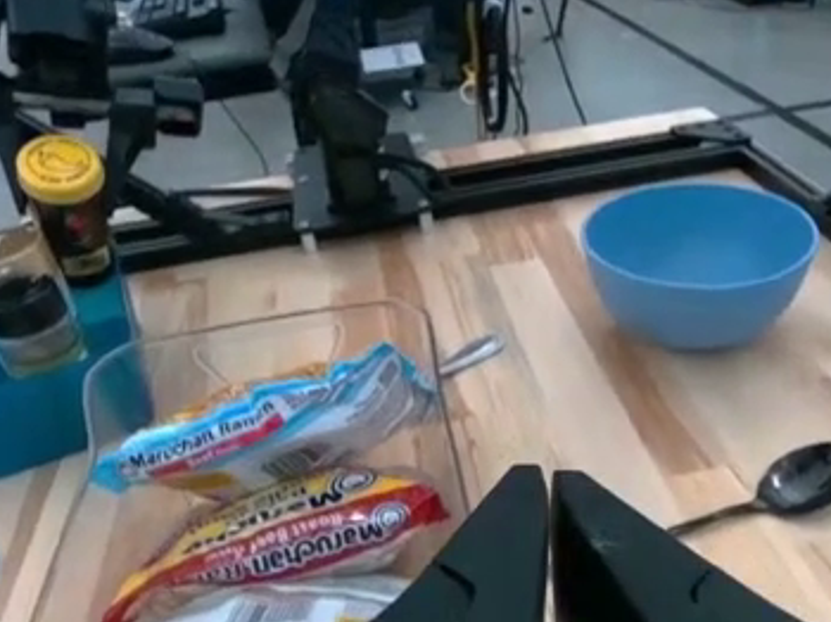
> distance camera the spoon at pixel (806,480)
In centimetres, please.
About 39.0 cm.
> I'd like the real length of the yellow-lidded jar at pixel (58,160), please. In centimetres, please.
About 9.7 cm.
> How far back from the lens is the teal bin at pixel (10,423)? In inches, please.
About 17.8 in.
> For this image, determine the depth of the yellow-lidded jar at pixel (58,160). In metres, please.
About 0.492 m.
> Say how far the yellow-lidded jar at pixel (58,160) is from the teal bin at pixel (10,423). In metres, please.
About 0.171 m.
